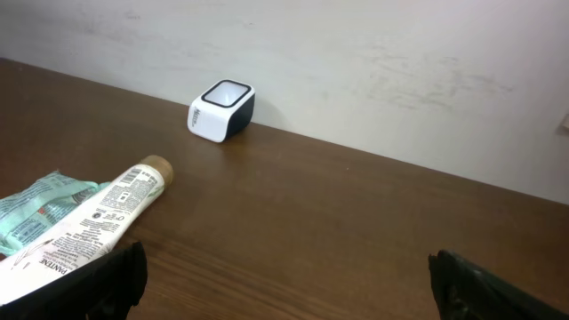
(1) The white tube would fall on which page of a book spread, left or right, if the image is printed as-is?
1) left 2) right
Solution: 1)
(2) If this photo were flipped horizontally, would the white tube appear on the left or right side of the gripper?
1) right 2) left
Solution: 1)
